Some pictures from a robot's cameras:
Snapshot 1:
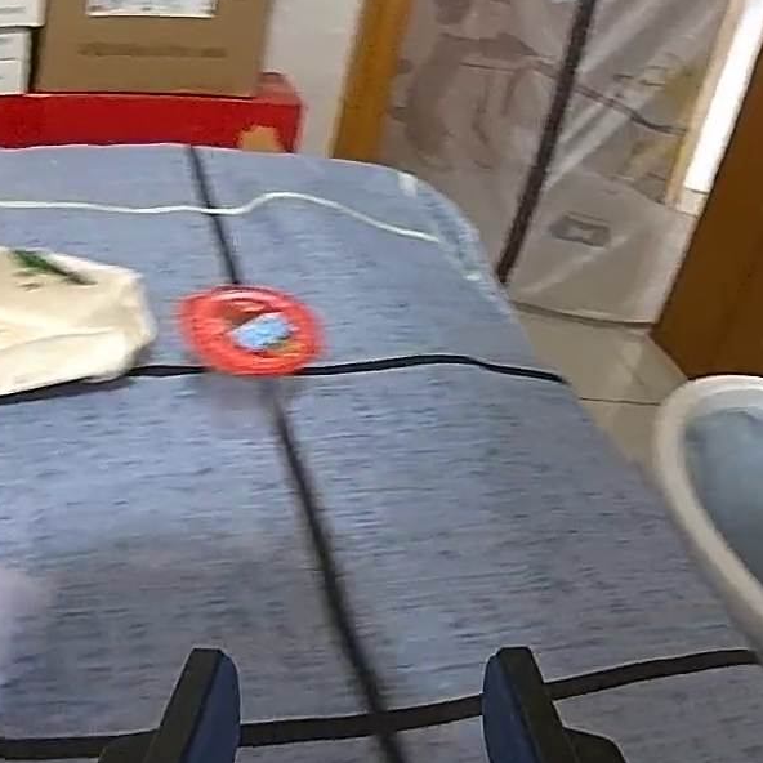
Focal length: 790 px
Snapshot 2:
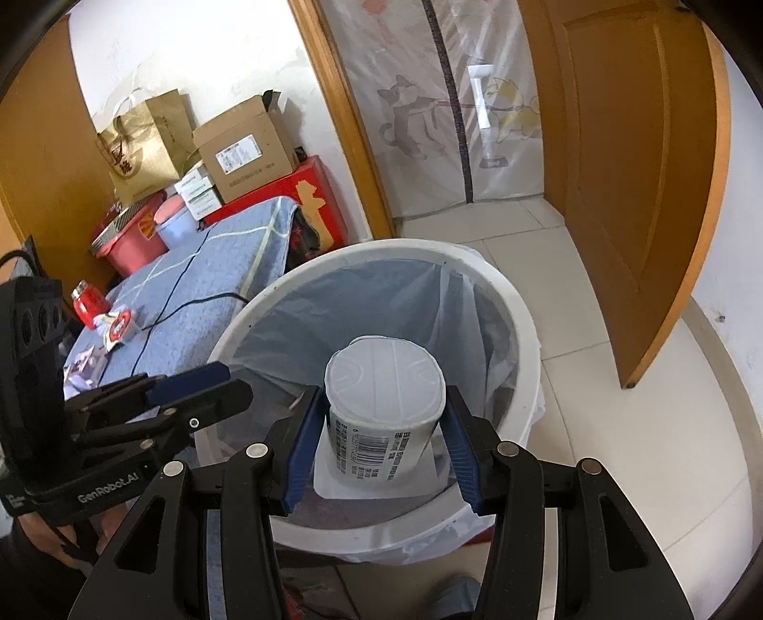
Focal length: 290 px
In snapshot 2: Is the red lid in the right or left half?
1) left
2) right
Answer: 1) left
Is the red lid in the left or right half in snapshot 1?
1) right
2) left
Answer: 2) left
